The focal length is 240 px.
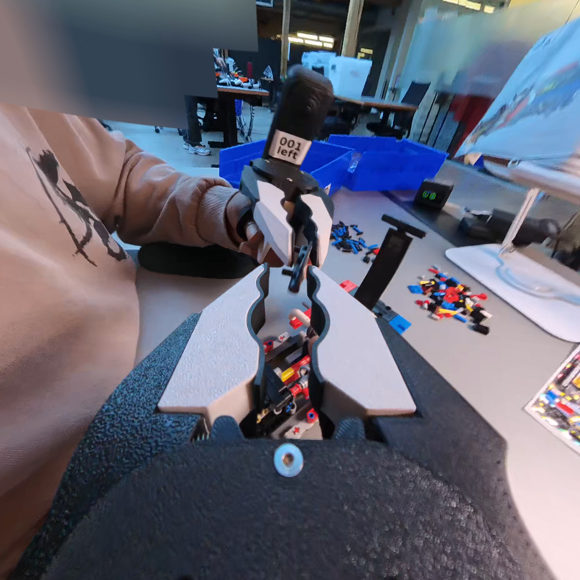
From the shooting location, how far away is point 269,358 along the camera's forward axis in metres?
0.254

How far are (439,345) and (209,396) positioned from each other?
0.313 m

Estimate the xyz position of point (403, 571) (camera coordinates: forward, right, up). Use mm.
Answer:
(37, 17, -43)

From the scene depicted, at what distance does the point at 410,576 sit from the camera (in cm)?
3.7

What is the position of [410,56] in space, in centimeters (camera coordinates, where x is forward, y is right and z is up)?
(482.4, 239.2, 462.0)

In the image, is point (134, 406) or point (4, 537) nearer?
point (134, 406)

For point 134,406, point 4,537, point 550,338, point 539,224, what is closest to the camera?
point 134,406

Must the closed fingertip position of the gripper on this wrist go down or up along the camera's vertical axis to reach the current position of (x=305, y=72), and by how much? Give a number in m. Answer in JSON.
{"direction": "up", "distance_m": 0.168}

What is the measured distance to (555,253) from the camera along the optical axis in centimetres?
52.4

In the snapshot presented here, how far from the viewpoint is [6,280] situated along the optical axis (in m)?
0.141

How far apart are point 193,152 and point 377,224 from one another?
11.617 feet

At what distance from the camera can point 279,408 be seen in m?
0.186

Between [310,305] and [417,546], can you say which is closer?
[417,546]

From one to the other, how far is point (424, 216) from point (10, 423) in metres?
0.722

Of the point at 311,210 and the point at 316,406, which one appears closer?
the point at 316,406

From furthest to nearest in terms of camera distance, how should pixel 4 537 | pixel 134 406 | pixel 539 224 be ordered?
pixel 539 224, pixel 4 537, pixel 134 406

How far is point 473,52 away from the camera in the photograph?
380.2 centimetres

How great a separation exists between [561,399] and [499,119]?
0.420 meters

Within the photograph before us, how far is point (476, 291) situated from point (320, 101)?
1.184 feet

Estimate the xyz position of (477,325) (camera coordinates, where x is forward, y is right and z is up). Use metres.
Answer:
(0.319, 0.246, -0.047)

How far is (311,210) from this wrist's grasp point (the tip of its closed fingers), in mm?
86

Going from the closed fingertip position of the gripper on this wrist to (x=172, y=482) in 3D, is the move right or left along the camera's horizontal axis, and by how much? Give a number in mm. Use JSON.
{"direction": "left", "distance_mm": 22}

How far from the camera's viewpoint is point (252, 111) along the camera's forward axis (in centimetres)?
335.6

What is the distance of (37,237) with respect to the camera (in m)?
0.174

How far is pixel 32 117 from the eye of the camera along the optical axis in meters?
0.249

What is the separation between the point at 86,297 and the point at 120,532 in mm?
218

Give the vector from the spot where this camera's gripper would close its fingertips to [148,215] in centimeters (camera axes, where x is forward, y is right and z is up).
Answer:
(19.4, -20.1, 9.2)
